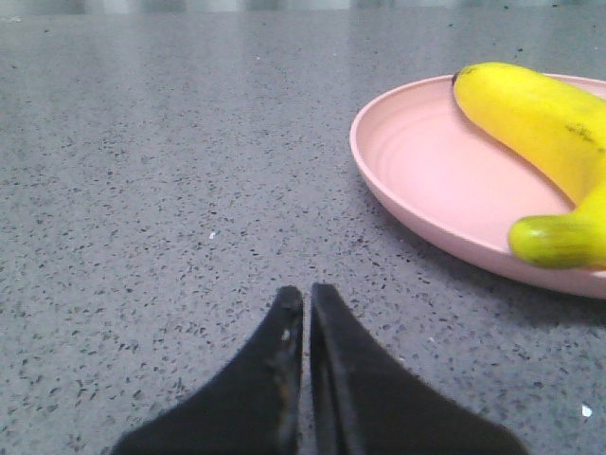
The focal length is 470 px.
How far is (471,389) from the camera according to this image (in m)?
0.153

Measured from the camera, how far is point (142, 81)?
400 mm

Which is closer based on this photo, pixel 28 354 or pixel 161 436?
pixel 161 436

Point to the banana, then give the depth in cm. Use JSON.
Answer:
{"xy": [540, 123], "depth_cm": 23.6}

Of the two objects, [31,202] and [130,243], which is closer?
[130,243]

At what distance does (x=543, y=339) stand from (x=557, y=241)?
0.042 metres

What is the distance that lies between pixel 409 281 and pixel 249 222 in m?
0.082

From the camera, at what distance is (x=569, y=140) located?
21.8 centimetres

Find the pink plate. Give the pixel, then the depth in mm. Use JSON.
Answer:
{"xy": [425, 179], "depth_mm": 253}

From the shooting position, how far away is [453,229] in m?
0.176

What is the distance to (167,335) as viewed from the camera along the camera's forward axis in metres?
0.172

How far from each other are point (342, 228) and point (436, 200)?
52 millimetres

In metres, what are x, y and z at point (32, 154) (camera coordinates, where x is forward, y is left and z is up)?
(0.290, 0.167, 0.033)

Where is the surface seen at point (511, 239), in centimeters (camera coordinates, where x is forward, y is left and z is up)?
(15.6, -6.9, -1.0)

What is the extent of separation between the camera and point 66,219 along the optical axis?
0.233 m

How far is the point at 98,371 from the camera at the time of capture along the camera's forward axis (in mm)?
160

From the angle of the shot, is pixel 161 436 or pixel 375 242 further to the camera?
pixel 375 242

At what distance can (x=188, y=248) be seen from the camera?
213 millimetres

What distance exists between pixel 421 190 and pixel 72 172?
197mm
